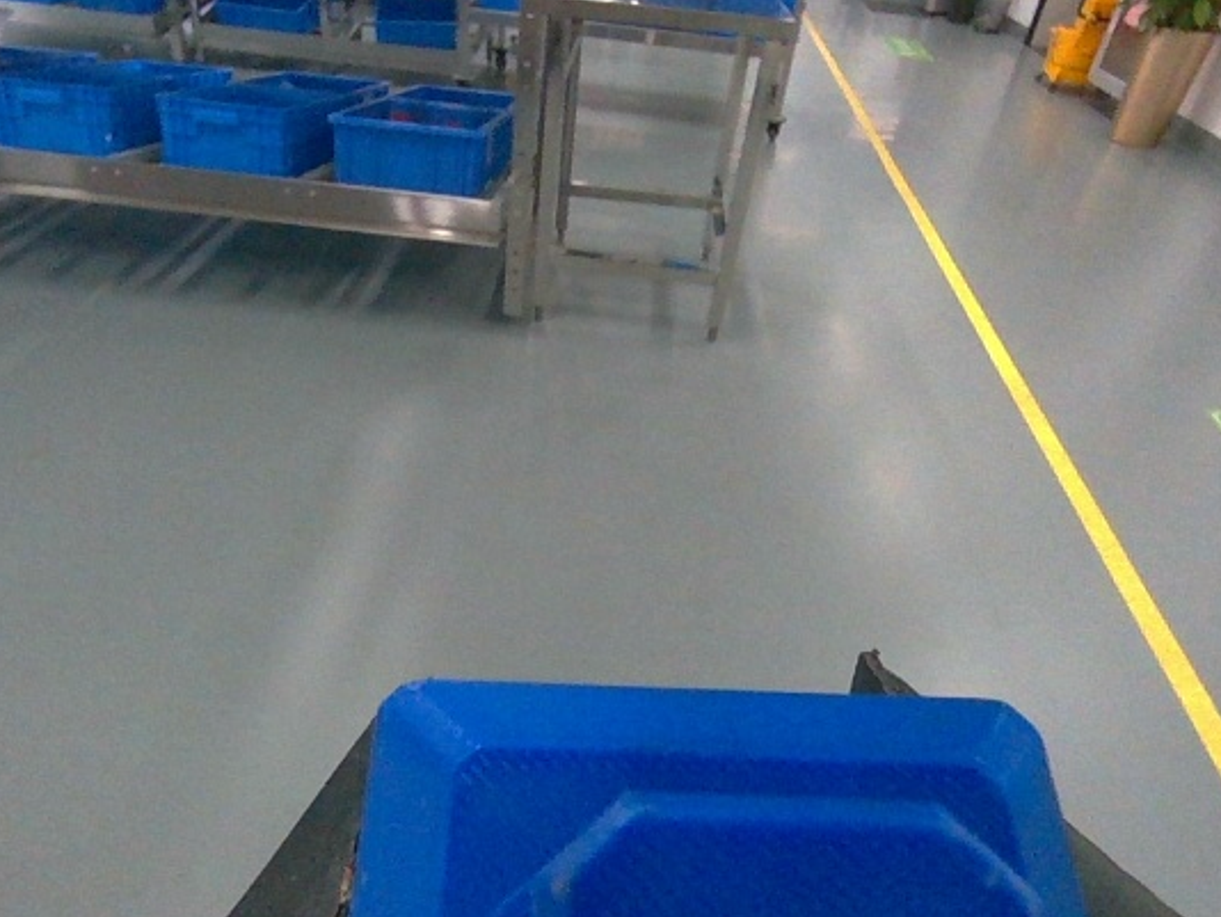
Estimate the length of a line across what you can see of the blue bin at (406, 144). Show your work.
True size ≈ 36.0 cm
Edges: (335, 136), (494, 154)
Size in pixels = √((494 − 335)² + (154 − 136)²) = 160 px
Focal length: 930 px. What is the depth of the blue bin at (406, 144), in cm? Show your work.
Depth = focal length × true size ÷ size in pixels = 930 × 36.0 ÷ 160 = 209.2 cm
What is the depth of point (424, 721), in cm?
6.5
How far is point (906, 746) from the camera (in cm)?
6.6
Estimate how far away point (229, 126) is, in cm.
212.6
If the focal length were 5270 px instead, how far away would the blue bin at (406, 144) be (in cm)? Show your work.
Depth = focal length × true size ÷ size in pixels = 5270 × 36.0 ÷ 160 = 1185.8 cm
